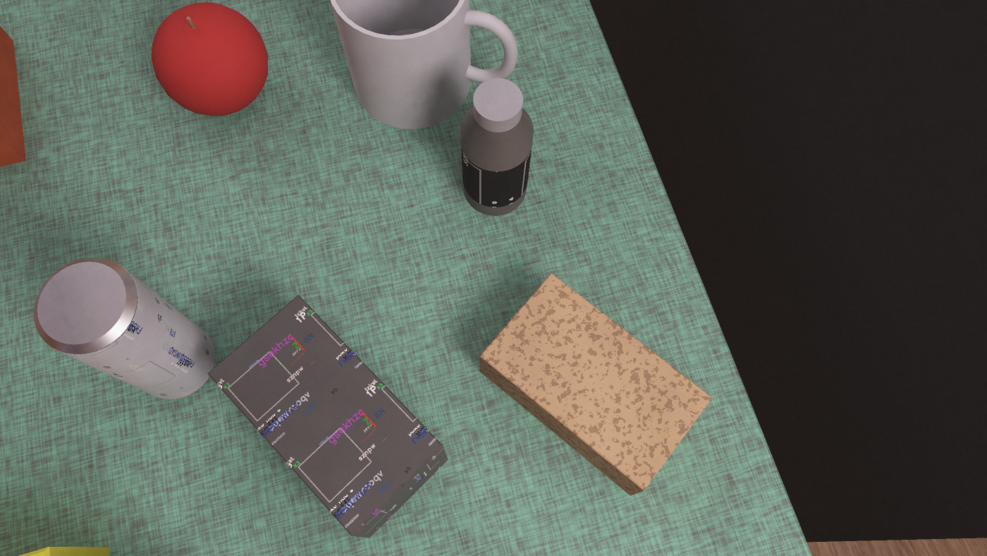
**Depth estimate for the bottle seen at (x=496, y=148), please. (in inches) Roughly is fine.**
Approx. 19 in.

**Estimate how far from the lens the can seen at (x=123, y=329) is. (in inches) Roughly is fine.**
Approx. 16 in.

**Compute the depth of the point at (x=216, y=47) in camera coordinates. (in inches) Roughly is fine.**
Approx. 21 in.

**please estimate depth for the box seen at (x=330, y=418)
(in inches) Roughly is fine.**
Approx. 17 in.

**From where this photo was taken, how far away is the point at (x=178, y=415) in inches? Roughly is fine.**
Approx. 20 in.

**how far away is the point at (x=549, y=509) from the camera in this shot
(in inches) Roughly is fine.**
Approx. 19 in.

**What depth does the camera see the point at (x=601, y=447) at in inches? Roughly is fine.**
Approx. 18 in.

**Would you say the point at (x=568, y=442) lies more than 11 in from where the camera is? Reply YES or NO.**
YES.

